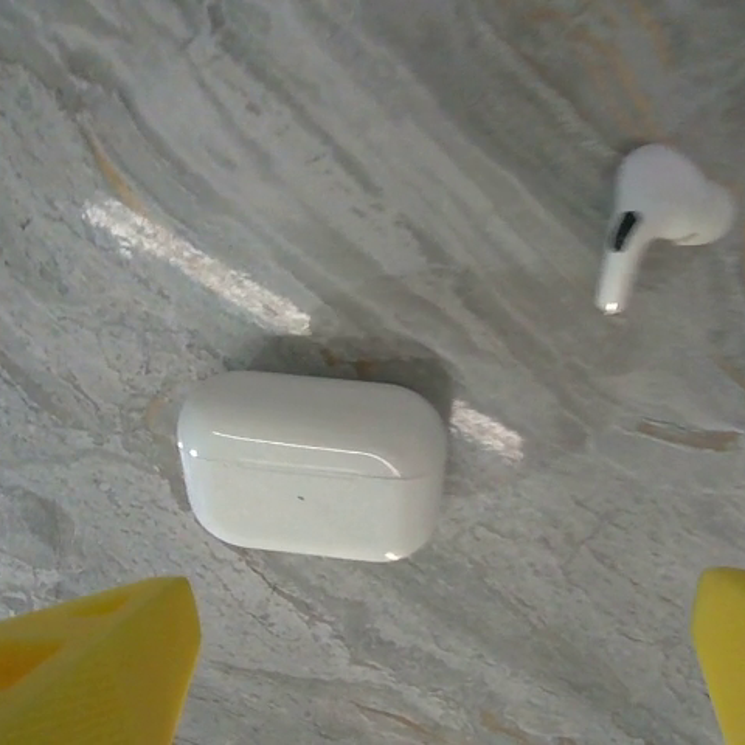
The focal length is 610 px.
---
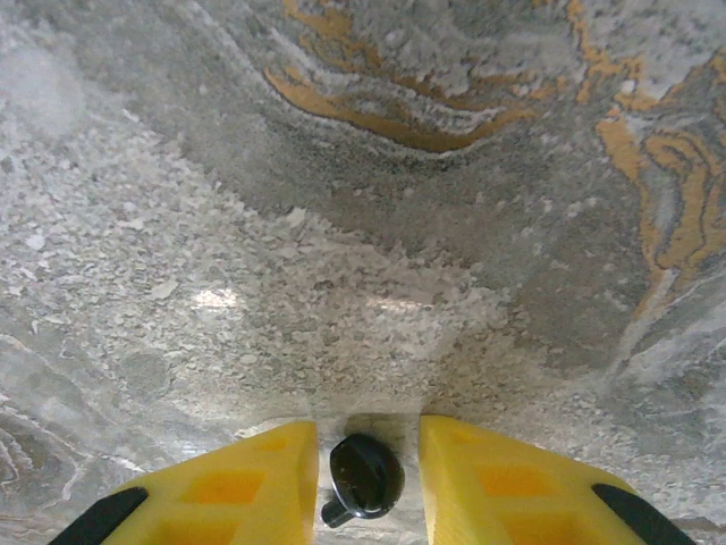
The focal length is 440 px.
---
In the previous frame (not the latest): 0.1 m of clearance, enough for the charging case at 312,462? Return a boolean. true
